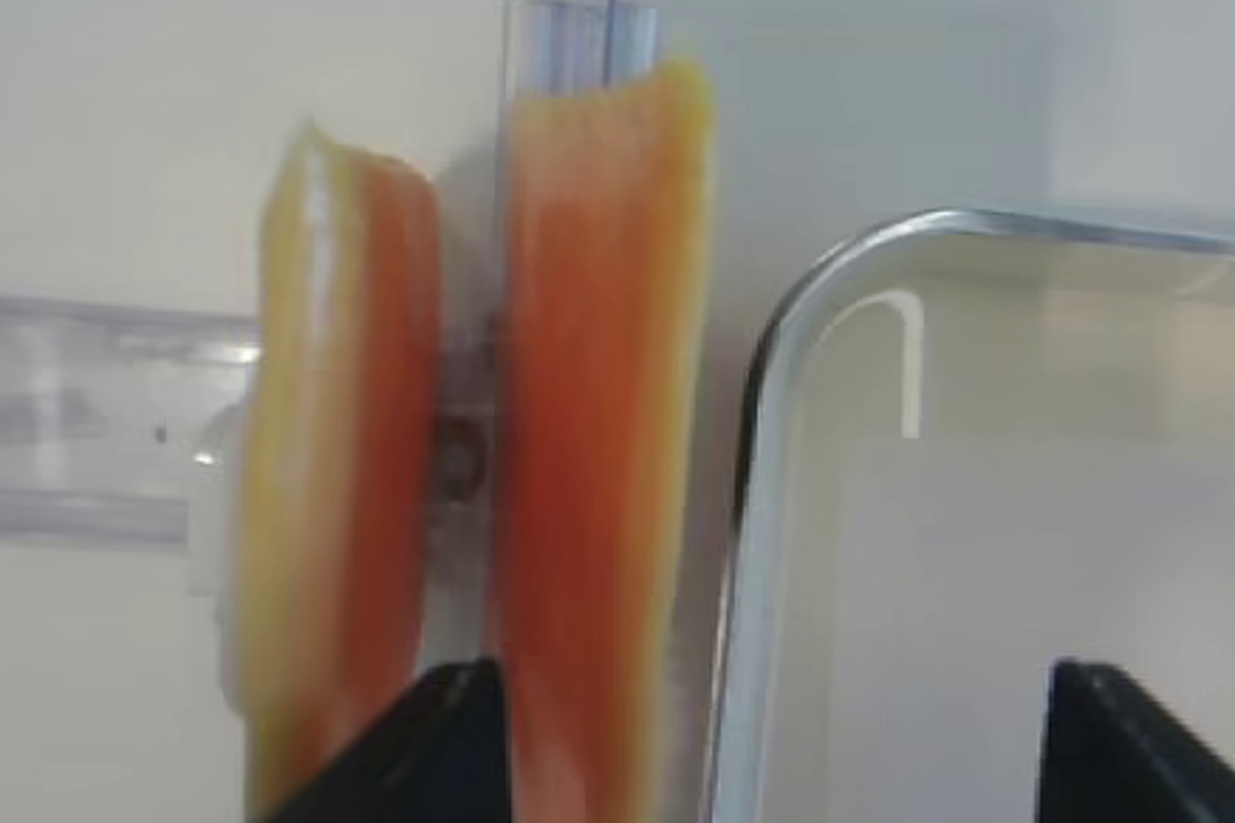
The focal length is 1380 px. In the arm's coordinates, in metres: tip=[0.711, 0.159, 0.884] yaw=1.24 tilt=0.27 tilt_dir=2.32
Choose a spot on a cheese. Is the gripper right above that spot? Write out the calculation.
Cheese: pixel (603, 493)
Going straight down, the gripper lands at: (689, 496)
Gap right in the picture ~ -0.015 m
Gap up in the picture ~ 0.019 m
Picture right, in the arm's axes = (cos(yaw), sin(yaw)) = (cos(1.24), sin(1.24)) = (0.325, 0.946)
Picture up, in the arm's axes = (-sin(yaw), cos(yaw)) = (-0.946, 0.325)
Move = gap right * picture right + gap up * picture up = -0.015 * (0.325, 0.946) + 0.019 * (-0.946, 0.325) = (-0.023, -0.008) m
Target = tip + move = (0.711, 0.159) + (-0.023, -0.008) = (0.688, 0.151) m
Distance to move = sqrt((-0.023)**2 + (-0.008)**2) = 0.024 m
Lined up (within 0.02 m)? 0.024 >= 0.02, so no
